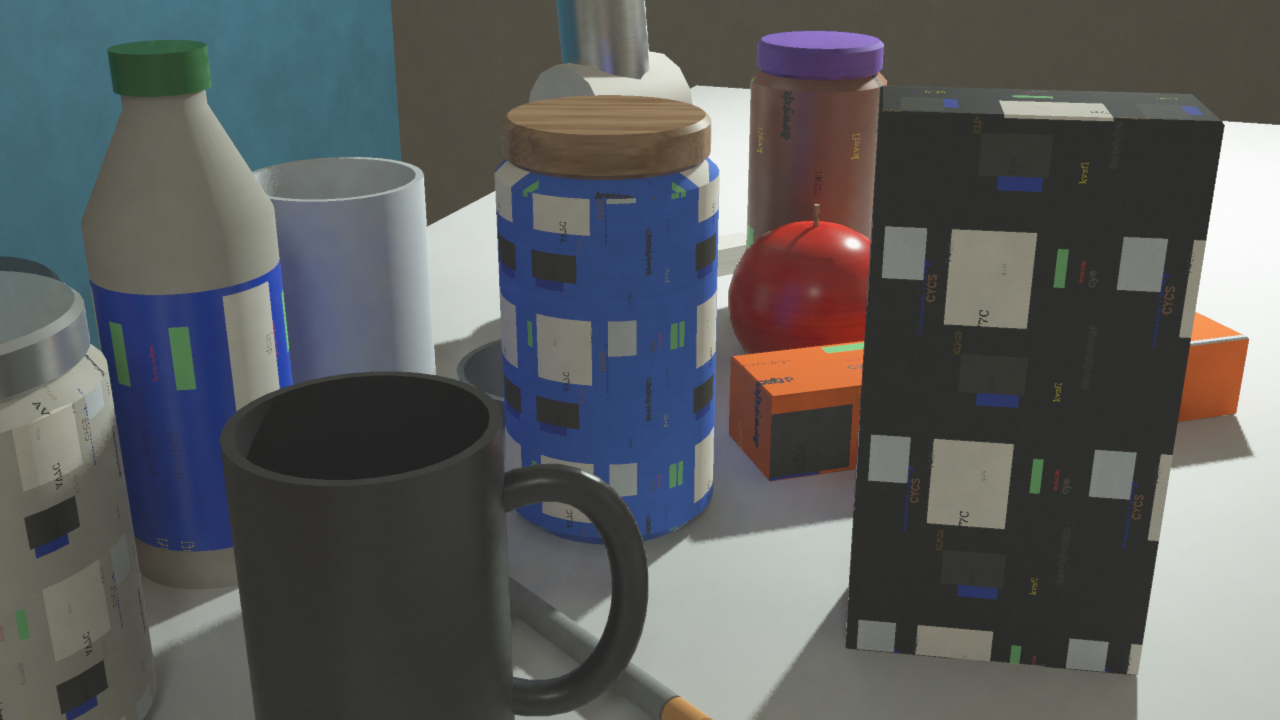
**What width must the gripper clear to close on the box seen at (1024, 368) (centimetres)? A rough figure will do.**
9 cm.

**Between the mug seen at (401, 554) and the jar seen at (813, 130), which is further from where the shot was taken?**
The jar.

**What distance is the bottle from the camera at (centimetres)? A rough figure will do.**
43 cm.

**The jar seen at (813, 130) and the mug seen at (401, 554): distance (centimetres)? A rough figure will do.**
41 cm.

